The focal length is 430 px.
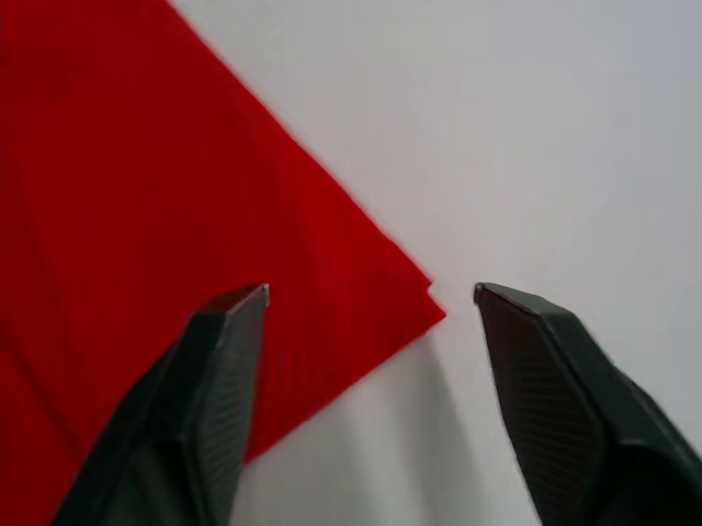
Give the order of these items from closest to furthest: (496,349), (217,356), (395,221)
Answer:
(217,356) → (496,349) → (395,221)

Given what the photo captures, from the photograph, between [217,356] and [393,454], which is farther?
[393,454]

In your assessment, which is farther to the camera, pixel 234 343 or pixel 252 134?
pixel 252 134

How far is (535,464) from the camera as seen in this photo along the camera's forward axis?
7.3cm

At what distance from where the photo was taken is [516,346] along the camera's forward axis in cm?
7.8

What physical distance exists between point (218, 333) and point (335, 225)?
7.3cm

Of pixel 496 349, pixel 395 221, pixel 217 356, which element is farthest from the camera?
pixel 395 221

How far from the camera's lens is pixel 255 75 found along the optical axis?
0.175m

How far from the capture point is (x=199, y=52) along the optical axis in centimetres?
17.9

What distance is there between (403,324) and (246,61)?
0.132 metres

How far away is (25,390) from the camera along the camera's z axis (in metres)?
0.107

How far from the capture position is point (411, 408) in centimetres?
11.0

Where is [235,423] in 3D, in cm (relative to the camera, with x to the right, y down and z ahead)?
(-1.9, 2.7, 7.1)

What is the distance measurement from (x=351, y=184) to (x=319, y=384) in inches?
2.52

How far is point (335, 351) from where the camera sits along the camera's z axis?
120mm

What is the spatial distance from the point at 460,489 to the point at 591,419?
2.17 inches

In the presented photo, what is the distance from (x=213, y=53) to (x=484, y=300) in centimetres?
15.3

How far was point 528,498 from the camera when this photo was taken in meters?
0.100

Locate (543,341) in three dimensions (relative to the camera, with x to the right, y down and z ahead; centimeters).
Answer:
(3.0, 1.3, 6.7)

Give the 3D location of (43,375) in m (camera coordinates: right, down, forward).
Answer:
(-0.079, 0.030, 0.108)

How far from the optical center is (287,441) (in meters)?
0.110

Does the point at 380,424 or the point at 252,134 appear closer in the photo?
the point at 380,424
